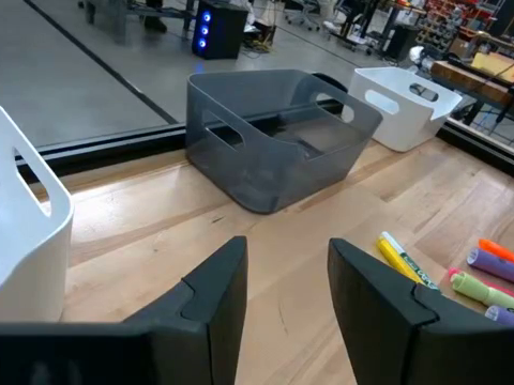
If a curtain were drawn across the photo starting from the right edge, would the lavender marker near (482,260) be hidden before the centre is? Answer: yes
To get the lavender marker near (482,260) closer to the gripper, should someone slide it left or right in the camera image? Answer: left
